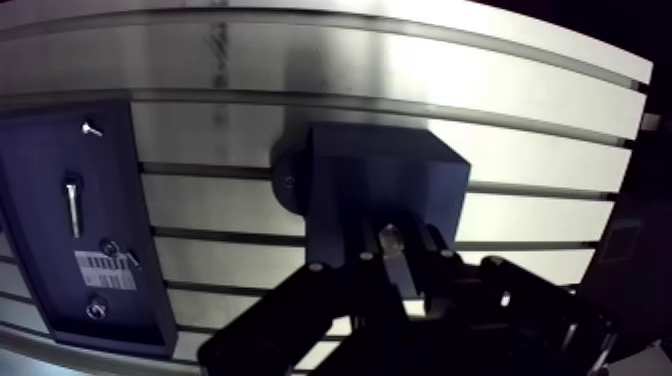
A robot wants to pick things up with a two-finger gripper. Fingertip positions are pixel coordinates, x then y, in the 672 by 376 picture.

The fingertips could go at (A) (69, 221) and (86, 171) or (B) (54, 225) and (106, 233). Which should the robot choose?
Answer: B

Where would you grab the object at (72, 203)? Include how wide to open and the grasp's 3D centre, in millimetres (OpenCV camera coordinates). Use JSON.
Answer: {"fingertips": [[59, 200], [94, 210]], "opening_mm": 32, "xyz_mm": [-178, 10, 238]}

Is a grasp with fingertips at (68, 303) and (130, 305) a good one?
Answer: Yes

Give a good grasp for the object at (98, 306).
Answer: [[82, 302], [115, 309]]

